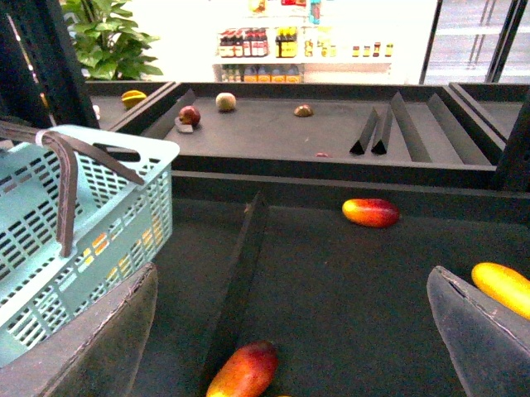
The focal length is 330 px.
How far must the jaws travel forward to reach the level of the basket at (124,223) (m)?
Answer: 0.300 m
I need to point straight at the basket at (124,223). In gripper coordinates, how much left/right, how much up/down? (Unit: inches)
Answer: left: 8.0 in and down: 7.1 in
